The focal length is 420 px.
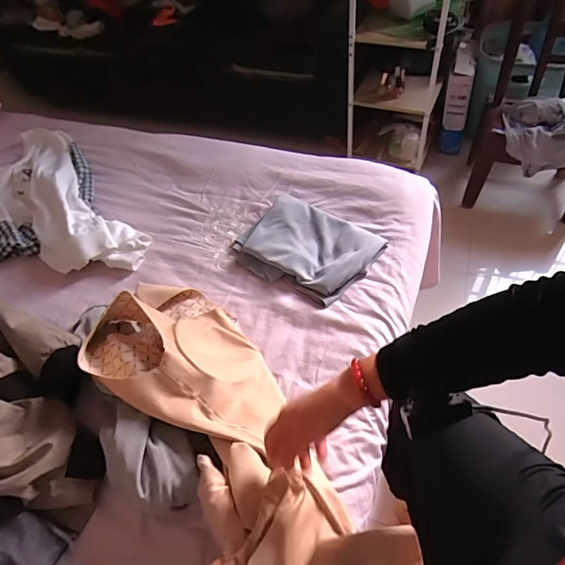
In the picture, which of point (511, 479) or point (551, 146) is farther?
point (551, 146)

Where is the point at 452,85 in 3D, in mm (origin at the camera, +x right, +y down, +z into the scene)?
(707, -819, 1666)

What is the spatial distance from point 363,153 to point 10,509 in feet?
5.471

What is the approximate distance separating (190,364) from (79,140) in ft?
2.770

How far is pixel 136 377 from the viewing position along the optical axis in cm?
59.2

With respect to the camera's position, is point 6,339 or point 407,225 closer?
point 6,339

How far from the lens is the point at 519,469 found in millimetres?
496

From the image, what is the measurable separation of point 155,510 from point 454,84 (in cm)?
180.5

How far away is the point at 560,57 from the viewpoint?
4.920 feet

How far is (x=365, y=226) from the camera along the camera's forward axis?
84.3 centimetres

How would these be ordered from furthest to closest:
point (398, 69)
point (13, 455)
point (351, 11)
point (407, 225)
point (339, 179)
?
1. point (398, 69)
2. point (351, 11)
3. point (339, 179)
4. point (407, 225)
5. point (13, 455)

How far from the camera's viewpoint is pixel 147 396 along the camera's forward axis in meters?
0.577

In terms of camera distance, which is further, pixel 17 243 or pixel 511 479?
pixel 17 243

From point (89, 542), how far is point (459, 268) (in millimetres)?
1336

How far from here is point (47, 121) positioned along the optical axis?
1.197m

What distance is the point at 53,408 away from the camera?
25.04 inches

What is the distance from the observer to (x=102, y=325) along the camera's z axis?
68.4cm

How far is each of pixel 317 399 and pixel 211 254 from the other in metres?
0.494

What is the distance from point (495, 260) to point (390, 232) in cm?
89.1

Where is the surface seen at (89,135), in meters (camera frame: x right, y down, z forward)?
(-0.513, -0.396, 1.148)

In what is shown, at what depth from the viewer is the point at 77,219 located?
88.8 centimetres

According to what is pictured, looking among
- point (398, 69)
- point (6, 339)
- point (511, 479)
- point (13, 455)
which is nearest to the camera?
point (511, 479)

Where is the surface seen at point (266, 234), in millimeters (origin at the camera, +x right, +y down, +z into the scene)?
(-30, -96, 831)
